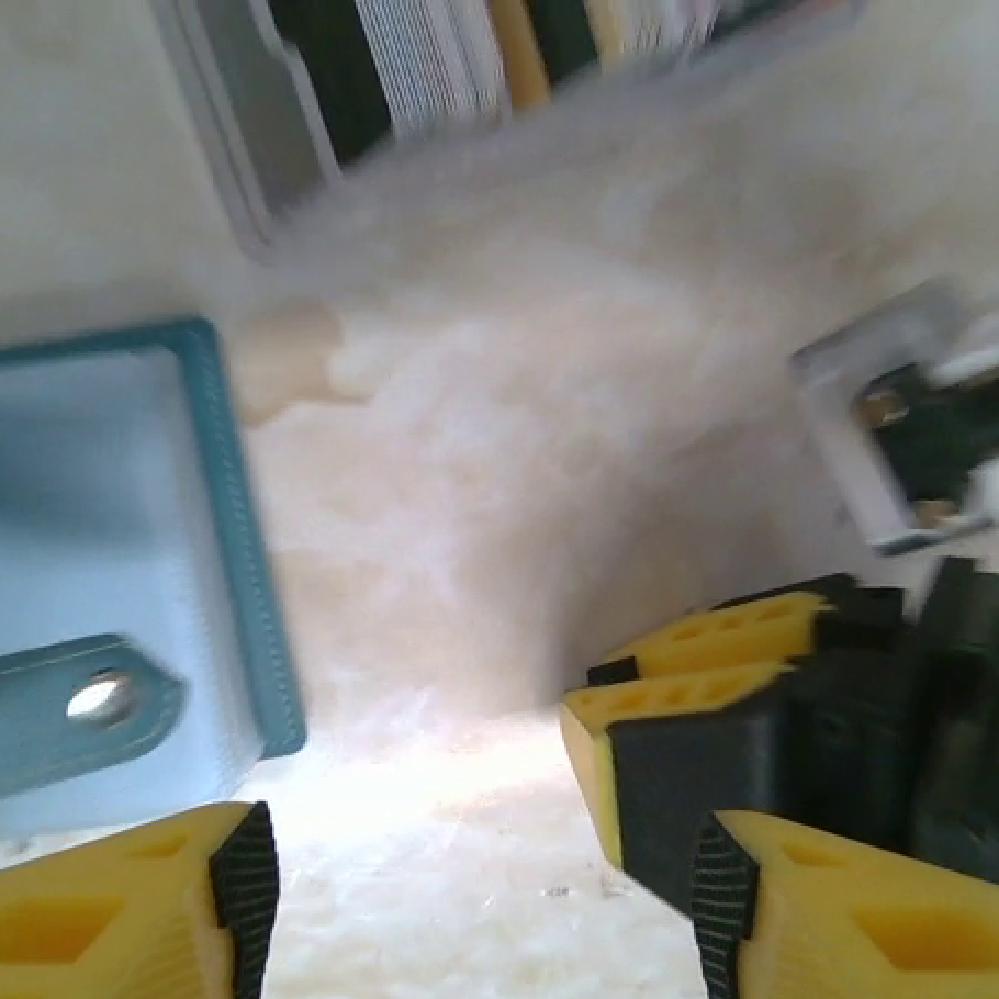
Would a person carrying the credit cards over to the card holder at pixel x=34, y=593 have to move it toward the right or the left side of the photo?
left
Considering only vertical motion in the image, which direction moves the gripper away from the credit cards?
down
With respect to the grey rack at pixel x=231, y=132, is the credit cards on the right or the left as seen in the photo?
right
In the wrist camera image, which vertical direction is the credit cards from the card holder at pixel x=34, y=593? Reply with down or up.
up
